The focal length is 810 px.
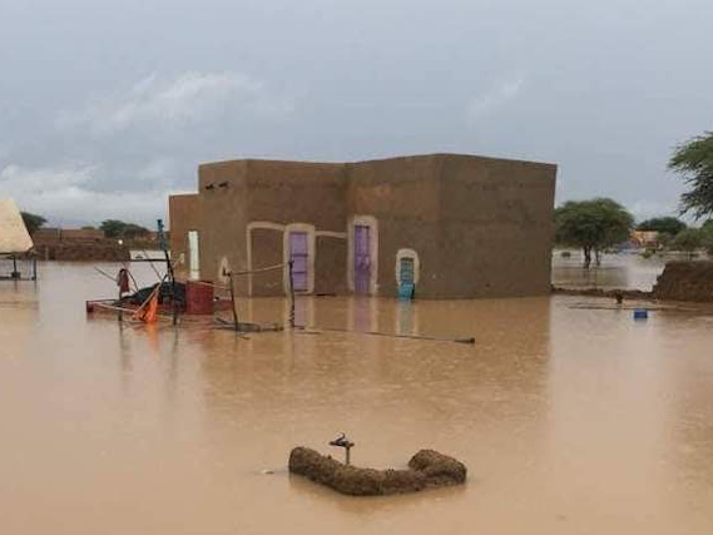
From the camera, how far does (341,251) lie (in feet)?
82.8

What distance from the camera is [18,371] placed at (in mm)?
10410

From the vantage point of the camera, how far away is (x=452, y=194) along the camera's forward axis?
2326 cm

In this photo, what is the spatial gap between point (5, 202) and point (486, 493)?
109ft

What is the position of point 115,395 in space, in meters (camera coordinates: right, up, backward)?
(-2.63, -1.40, -8.83)

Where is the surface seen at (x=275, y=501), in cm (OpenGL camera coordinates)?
(-55, -158, -543)

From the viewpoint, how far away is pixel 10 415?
309 inches

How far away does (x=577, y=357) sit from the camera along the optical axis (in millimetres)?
11880

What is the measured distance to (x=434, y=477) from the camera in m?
5.72

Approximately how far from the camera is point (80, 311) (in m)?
19.5

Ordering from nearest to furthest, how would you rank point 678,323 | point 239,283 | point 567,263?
point 678,323 → point 239,283 → point 567,263

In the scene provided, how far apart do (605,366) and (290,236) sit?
1453 cm

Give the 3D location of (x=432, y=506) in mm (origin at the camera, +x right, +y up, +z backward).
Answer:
(506, -1585, -5351)

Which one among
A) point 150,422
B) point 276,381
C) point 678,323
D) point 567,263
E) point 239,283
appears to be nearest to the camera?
point 150,422

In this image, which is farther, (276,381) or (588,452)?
(276,381)

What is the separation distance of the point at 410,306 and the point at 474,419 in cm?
1318

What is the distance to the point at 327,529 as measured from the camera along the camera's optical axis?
4.98m

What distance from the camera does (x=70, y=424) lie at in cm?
748

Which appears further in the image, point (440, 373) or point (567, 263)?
point (567, 263)

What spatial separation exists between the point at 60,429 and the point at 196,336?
6.80 meters

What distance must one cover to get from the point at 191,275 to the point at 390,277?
13715 millimetres

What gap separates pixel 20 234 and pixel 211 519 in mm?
30998
